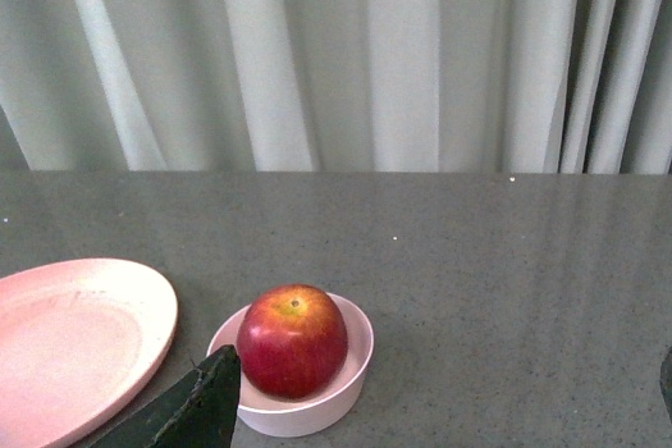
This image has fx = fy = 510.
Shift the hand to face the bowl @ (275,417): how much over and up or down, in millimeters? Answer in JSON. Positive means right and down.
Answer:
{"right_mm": -97, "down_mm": 200}
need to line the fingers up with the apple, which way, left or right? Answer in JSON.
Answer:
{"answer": "left"}
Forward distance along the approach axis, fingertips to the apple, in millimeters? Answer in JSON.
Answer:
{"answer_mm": 187}
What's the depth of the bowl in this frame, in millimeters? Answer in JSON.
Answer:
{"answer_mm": 339}
